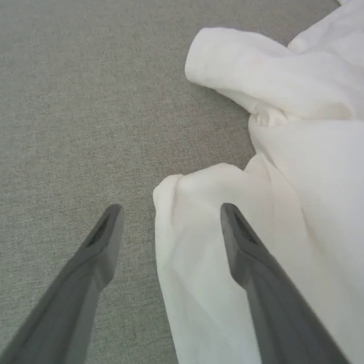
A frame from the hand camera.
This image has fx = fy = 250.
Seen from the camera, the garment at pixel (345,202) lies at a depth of 0.112 m.
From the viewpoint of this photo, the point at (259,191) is 0.135 m away.
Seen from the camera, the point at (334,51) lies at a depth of 0.156 m.
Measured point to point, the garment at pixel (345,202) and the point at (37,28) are 0.282 m apart.
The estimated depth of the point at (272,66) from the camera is 0.143 m.
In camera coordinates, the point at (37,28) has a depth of 0.223 m.
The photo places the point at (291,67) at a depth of 0.139 m.
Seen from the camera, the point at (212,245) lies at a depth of 0.128 m.
